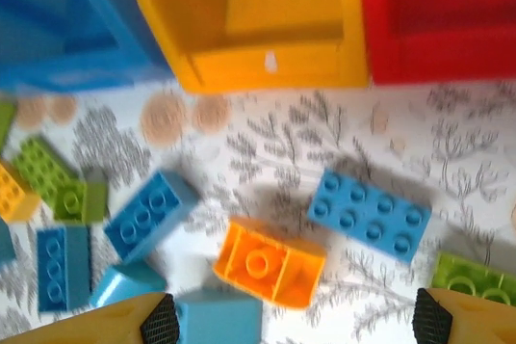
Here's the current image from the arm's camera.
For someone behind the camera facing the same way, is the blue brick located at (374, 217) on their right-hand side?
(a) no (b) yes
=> (b) yes
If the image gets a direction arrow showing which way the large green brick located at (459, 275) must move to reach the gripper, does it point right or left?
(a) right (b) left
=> (b) left
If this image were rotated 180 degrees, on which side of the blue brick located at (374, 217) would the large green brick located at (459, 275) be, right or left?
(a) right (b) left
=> (b) left
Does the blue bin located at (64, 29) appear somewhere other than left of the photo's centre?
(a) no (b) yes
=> (a) no
